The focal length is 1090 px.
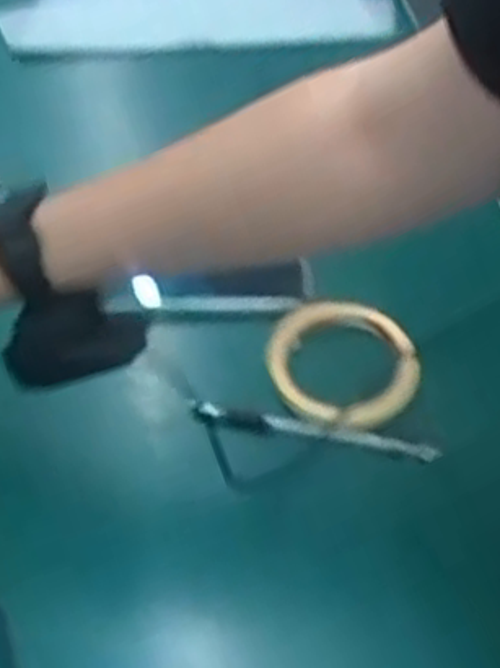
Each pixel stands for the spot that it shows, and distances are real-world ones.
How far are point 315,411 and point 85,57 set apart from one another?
0.392 metres

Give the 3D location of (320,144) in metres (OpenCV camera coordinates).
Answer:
(0.031, -0.083, 0.480)

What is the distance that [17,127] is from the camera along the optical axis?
0.870 metres

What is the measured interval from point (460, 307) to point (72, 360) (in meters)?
0.297

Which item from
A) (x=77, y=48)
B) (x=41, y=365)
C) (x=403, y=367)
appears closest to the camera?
(x=41, y=365)

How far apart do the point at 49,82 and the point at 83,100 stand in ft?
0.096

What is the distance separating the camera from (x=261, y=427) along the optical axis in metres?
0.688

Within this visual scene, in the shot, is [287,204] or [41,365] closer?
[287,204]

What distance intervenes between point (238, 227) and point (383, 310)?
260 millimetres

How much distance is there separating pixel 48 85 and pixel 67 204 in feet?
1.297

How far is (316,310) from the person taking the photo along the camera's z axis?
0.726 metres

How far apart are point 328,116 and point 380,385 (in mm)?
282

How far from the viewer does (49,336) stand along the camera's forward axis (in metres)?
0.531

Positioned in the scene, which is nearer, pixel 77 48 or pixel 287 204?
pixel 287 204

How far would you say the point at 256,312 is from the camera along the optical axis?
2.416ft

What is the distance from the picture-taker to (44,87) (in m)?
0.891

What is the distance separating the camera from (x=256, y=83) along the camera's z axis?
0.942 meters

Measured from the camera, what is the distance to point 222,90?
0.932 m

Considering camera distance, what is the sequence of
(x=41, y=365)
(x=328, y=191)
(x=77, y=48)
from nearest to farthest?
(x=328, y=191), (x=41, y=365), (x=77, y=48)

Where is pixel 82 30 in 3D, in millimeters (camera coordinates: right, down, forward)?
(-135, -247, 912)

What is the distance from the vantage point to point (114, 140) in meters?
0.906

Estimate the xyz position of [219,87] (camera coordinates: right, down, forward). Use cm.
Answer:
(-2.5, -20.8, 93.1)
